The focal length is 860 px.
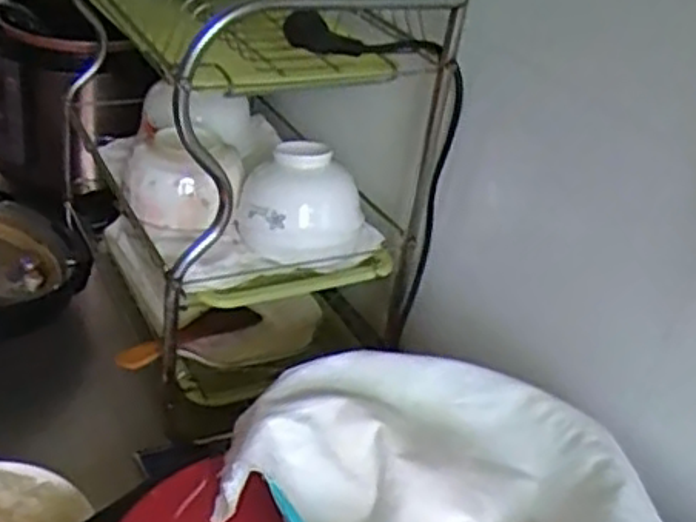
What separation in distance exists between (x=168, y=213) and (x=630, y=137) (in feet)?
1.547

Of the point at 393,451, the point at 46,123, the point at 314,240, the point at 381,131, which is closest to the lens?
the point at 393,451

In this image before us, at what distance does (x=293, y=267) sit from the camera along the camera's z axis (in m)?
0.781

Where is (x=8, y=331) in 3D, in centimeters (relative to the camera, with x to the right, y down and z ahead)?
(-33.6, 7.0, 83.0)

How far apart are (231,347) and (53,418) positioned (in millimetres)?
218

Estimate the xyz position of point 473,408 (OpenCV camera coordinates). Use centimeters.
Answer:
(8.6, 10.2, 60.5)

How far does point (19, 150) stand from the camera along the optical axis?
1.070m

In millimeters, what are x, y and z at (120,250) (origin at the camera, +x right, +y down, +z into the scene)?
(-257, -12, 960)

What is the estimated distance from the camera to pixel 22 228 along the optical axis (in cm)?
99.0

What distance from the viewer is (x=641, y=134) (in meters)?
0.899

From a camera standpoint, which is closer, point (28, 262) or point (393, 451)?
point (393, 451)

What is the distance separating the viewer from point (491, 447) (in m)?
0.585

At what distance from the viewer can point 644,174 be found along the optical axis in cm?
91.9

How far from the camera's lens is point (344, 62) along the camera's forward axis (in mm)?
698

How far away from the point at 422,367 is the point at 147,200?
357mm

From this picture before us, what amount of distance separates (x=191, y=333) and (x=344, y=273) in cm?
17.3

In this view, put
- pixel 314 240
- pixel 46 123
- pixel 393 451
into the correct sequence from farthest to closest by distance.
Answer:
pixel 46 123, pixel 314 240, pixel 393 451

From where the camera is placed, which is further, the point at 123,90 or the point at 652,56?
the point at 123,90

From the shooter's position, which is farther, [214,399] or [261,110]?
[261,110]

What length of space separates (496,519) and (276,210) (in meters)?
0.357

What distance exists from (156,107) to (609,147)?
1.583ft

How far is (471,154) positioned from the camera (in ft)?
2.683

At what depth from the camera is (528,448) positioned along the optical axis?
1.922 feet
